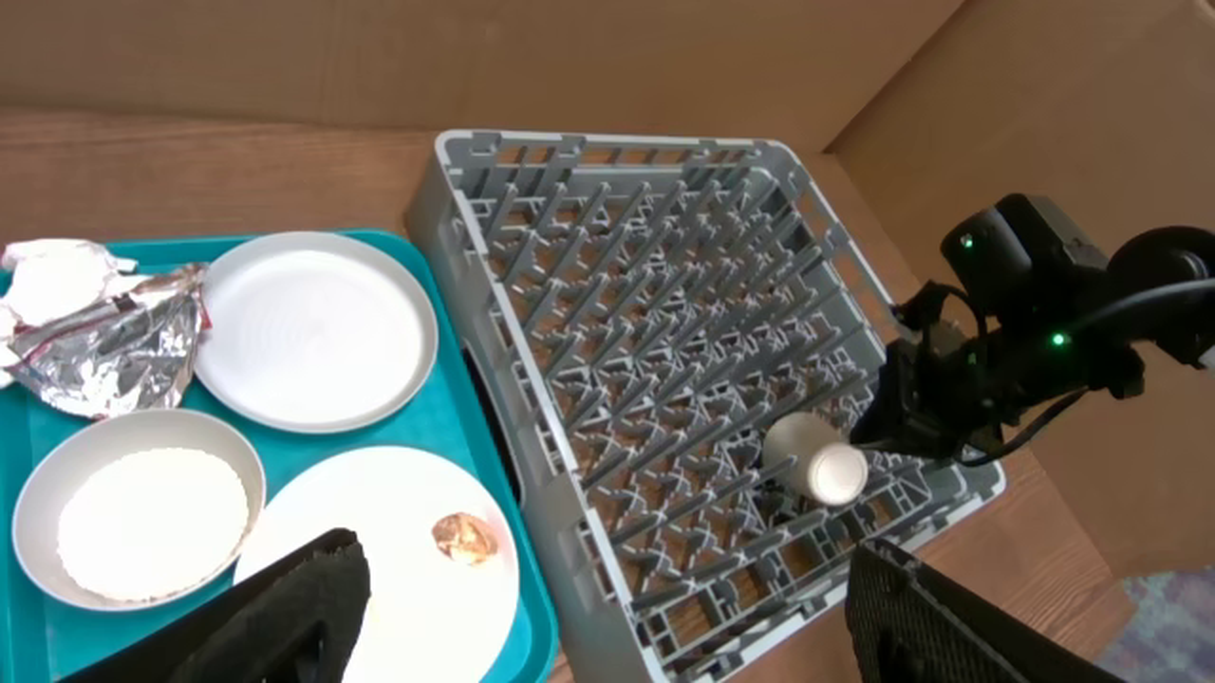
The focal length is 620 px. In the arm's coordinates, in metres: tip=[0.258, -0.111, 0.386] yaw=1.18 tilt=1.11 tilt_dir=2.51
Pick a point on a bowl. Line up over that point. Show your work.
Bowl: pixel (145, 429)
Going straight down, the gripper lands: below the image
Gap right in the image ≈ -0.151 m
Gap up in the image ≈ 0.146 m
Image right, in the arm's axes = (cos(yaw), sin(yaw)) = (cos(1.18), sin(1.18)) = (0.381, 0.925)
Image up, in the arm's axes = (-sin(yaw), cos(yaw)) = (-0.925, 0.381)
Move = gap right * image right + gap up * image up = -0.151 * (0.381, 0.925) + 0.146 * (-0.925, 0.381) = (-0.193, -0.084) m
Target = tip + move = (0.258, -0.111) + (-0.193, -0.084) = (0.065, -0.195) m
Distance to move = sqrt((-0.193)^2 + (-0.084)^2) = 0.210 m
Lined up before moving (within 0.02 m)? 0.210 >= 0.02, so no
